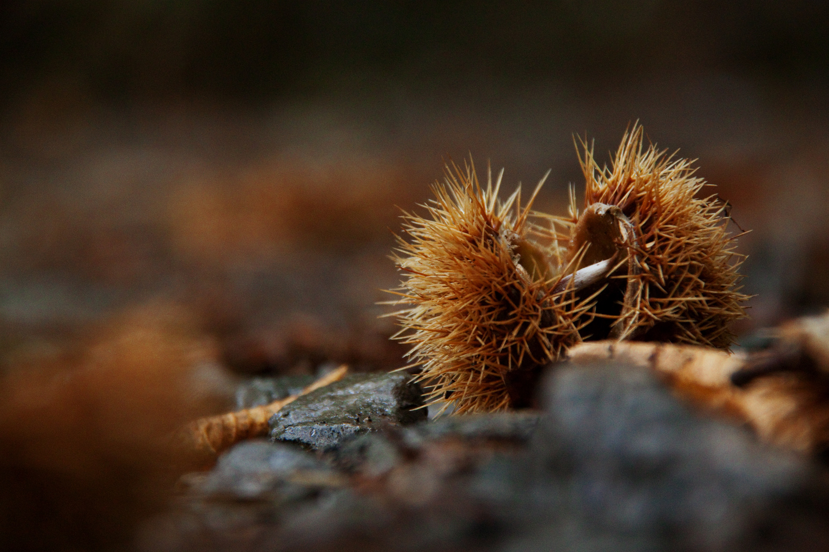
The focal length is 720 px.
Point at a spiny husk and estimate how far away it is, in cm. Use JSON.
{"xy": [479, 295], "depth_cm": 12.7}
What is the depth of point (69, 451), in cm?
9.4
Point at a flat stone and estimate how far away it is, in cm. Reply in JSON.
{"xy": [348, 410], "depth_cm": 14.7}
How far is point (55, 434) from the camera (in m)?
0.095
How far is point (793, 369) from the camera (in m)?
0.092
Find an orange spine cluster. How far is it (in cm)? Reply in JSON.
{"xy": [558, 286], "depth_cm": 13.4}
